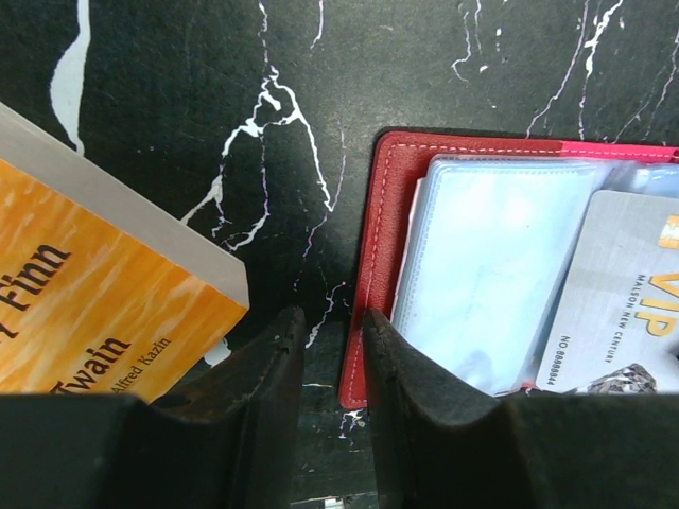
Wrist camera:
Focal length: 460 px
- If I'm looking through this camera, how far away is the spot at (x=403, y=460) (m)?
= 0.061
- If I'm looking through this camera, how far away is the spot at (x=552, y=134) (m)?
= 0.138
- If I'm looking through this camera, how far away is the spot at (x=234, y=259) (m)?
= 0.133
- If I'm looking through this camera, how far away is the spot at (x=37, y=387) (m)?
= 0.116
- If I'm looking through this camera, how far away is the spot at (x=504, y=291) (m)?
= 0.152
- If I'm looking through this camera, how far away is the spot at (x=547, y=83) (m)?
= 0.129
